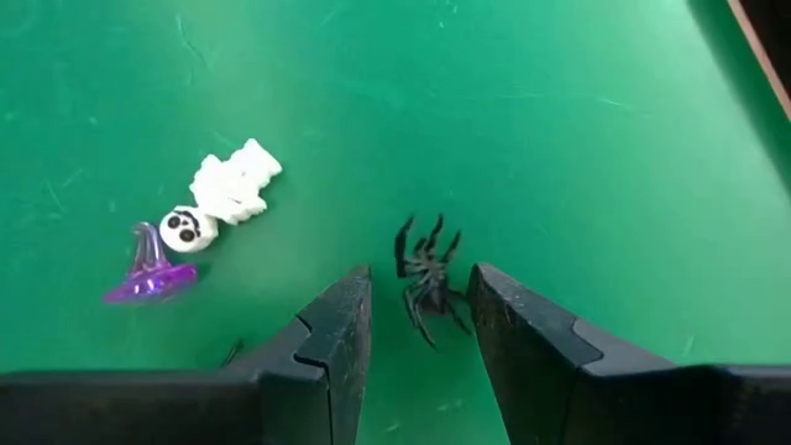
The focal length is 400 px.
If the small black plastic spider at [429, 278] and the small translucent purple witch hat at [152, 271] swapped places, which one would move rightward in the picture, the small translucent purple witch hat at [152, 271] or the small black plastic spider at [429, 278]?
The small translucent purple witch hat
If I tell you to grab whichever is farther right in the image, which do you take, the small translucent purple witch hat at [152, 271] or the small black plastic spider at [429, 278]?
The small black plastic spider
